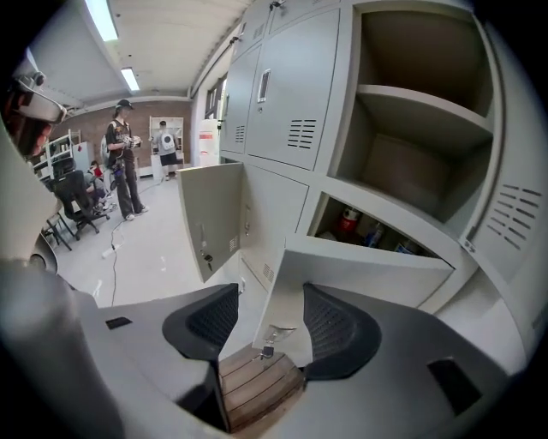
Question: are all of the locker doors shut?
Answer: no, some of them are hanging open.

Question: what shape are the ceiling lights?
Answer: long, thin rectangles

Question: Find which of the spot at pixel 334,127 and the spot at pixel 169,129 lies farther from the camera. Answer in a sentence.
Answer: Between the spot at pixel 334,127 and the spot at pixel 169,129, the more distant from the lens is the spot at pixel 169,129.

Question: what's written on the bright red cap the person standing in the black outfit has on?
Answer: the cap that person has on is black, not red.

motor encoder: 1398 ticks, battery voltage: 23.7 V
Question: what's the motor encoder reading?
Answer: 1398 ticks

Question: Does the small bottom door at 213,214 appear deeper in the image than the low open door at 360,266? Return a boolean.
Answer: True

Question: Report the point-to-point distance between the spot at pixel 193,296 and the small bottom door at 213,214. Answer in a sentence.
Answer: A straight line from the spot at pixel 193,296 to the small bottom door at 213,214 would be 14.1 inches long.

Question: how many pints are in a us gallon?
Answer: 8 pints

